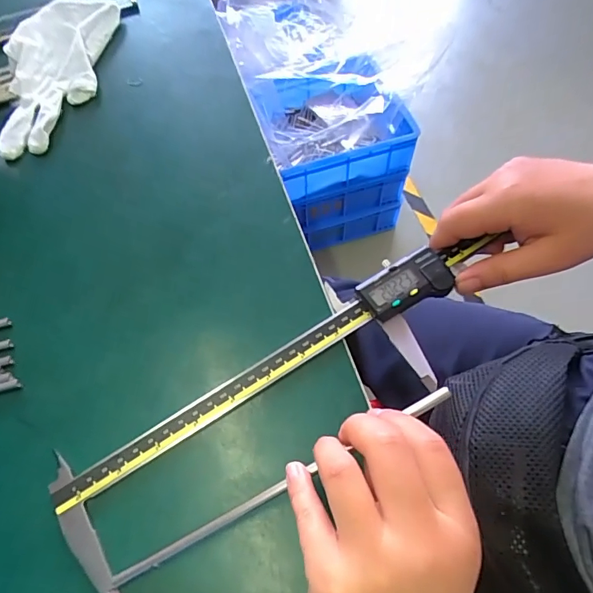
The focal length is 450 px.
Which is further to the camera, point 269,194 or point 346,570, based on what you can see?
point 269,194

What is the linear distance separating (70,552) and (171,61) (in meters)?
0.392

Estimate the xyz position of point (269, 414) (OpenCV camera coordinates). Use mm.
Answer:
(-16, 71, 269)

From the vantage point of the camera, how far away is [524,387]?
13.61 inches

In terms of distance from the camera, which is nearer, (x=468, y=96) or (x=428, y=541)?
(x=428, y=541)

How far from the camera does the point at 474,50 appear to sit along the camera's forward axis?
131.3cm

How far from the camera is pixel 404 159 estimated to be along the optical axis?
0.963m

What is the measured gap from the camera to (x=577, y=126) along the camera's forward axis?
1.352 metres

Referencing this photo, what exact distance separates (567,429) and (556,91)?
1343 mm

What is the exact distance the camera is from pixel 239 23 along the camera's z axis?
1.192m

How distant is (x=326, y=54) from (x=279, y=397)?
52.00 inches

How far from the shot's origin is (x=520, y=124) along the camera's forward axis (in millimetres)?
1361

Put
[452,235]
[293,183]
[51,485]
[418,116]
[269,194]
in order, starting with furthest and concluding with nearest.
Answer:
[418,116] → [293,183] → [269,194] → [452,235] → [51,485]

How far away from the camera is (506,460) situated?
1.047ft

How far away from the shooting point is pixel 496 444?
32.7 centimetres

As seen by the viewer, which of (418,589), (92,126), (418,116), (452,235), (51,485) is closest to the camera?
(418,589)

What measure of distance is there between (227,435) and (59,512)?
10.3cm

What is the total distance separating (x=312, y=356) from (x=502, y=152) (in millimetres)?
1368

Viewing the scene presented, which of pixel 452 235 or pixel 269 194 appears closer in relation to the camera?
pixel 452 235

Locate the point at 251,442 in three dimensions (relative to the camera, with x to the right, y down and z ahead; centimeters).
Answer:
(-2.7, 8.6, 26.1)

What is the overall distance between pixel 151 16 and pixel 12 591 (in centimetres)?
47.9

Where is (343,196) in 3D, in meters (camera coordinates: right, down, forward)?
(0.105, -0.222, 1.013)

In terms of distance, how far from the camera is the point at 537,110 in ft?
4.422
